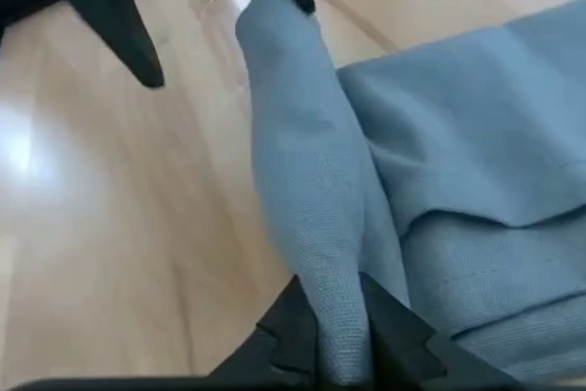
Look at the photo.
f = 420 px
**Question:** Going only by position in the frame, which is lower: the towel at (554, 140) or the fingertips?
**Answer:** The fingertips.

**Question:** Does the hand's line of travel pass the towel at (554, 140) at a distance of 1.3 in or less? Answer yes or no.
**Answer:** No.

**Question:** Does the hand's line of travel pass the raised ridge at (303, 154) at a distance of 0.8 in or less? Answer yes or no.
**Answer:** No.

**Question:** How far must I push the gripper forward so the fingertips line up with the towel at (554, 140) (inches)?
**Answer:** 0.7 in.

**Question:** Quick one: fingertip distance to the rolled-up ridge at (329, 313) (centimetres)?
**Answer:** 2.9 cm.

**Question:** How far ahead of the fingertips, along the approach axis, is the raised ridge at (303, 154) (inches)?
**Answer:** 0.3 in.

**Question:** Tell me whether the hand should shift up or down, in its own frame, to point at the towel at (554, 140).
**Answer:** Up.

